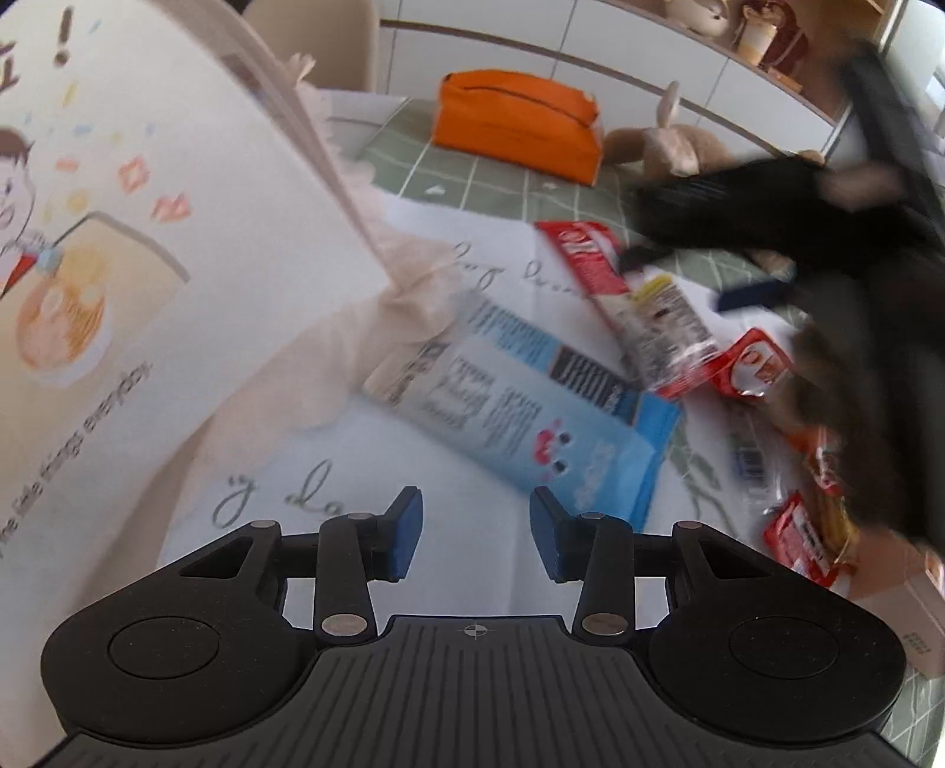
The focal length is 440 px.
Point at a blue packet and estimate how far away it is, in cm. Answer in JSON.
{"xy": [497, 387], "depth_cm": 20.5}
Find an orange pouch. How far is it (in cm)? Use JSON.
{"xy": [539, 123], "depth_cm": 32.8}
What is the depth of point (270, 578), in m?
0.076
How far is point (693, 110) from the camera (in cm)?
88.6
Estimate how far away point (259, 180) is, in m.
0.154
